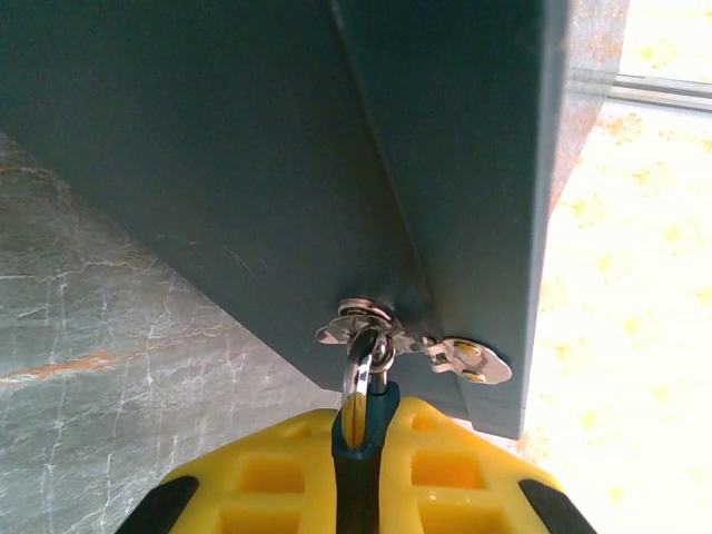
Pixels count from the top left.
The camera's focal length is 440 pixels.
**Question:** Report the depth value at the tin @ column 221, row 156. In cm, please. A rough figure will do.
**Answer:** around 6 centimeters

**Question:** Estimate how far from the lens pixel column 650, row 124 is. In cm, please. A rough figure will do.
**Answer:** around 66 centimeters

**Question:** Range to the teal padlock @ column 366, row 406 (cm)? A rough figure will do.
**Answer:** around 8 centimeters

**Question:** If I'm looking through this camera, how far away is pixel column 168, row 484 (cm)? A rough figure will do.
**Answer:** around 6 centimeters

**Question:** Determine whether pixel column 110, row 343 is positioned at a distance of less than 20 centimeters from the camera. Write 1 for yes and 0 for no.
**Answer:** 1

